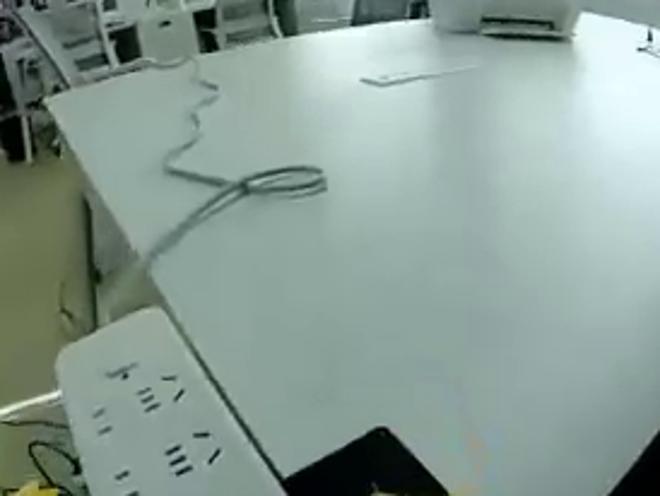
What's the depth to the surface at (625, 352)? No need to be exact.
Around 249 millimetres
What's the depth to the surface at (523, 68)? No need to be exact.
Around 857 millimetres
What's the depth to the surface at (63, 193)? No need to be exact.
Around 2395 millimetres
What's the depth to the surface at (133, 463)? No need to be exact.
Around 190 millimetres
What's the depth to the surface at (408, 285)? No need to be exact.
Around 312 millimetres
